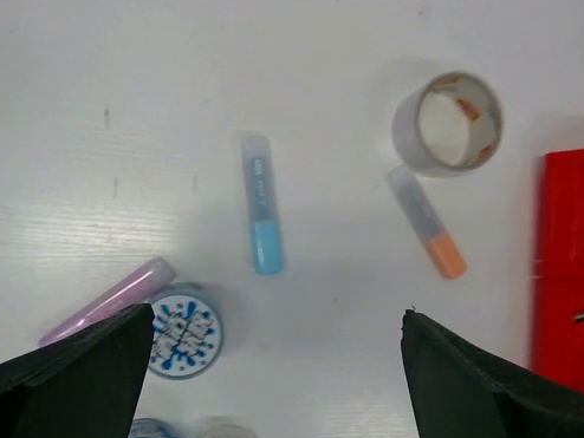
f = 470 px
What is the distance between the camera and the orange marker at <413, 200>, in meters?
0.423
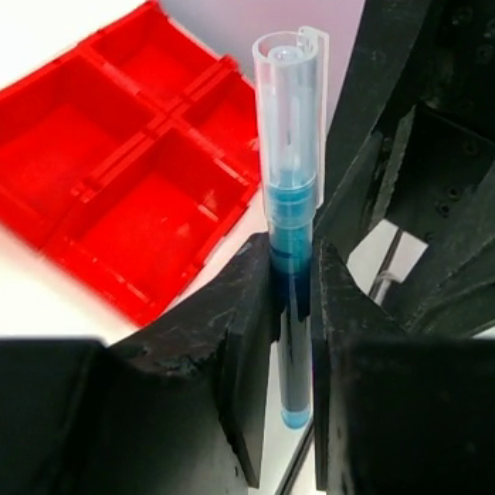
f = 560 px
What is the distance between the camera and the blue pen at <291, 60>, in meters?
0.090
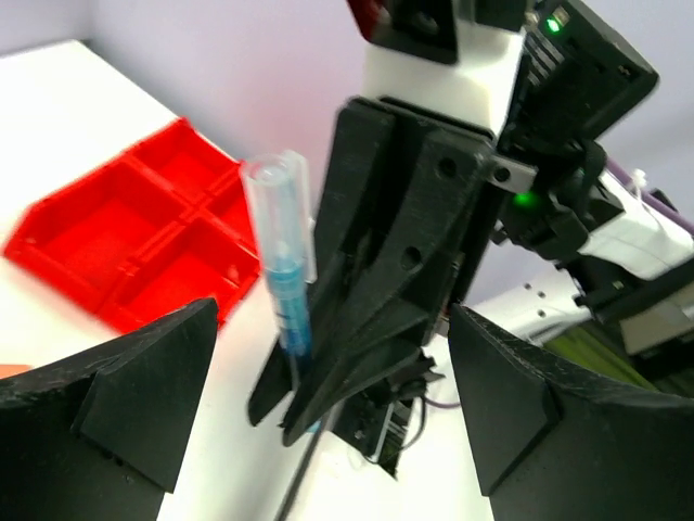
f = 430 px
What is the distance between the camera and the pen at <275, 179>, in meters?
0.094
